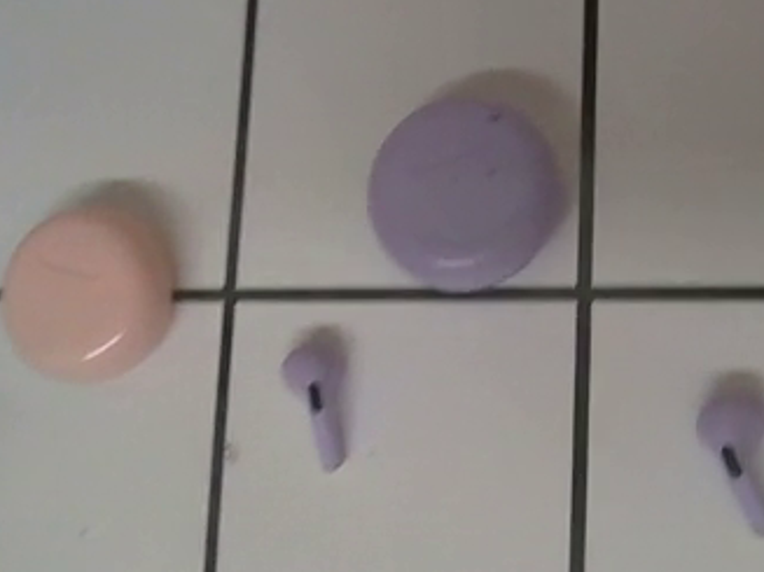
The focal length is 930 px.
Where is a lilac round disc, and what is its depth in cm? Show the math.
Position in the image: (463, 190)
Opposite edges: (396, 260), (530, 127)
Apparent size = sqrt((530 - 396)**2 + (260 - 127)**2) = 189 px
True size ~ 4.8 cm
Depth = focal length * true size / apparent size = 930 * 4.8 / 189 = 23.6 cm
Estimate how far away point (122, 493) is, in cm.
26.1
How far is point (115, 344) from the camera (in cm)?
25.1
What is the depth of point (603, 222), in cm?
23.7
